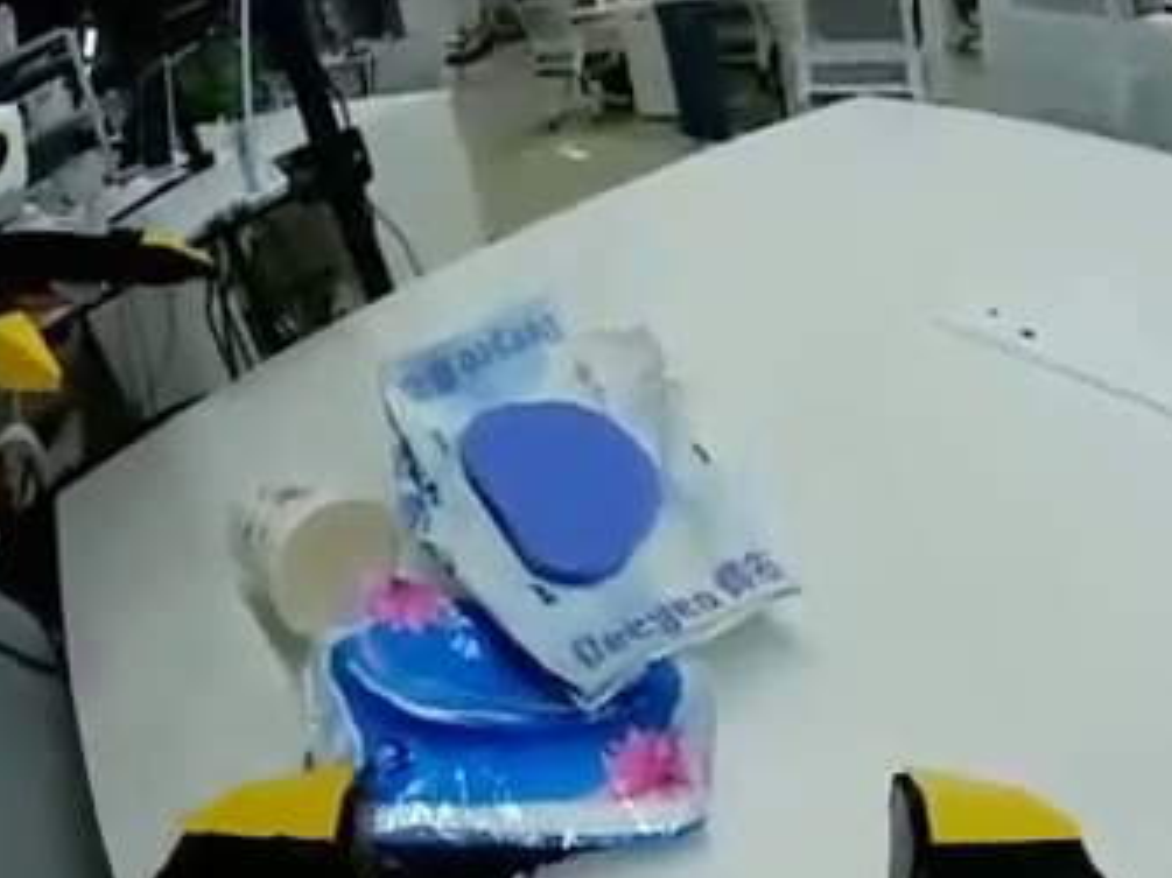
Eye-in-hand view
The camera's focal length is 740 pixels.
Would turning the camera left reduce the error in centring the paper cup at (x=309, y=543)? Yes
If the wipes pack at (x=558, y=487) tows the paper cup behind it, which way is the pair heading in the image, left or right? Right
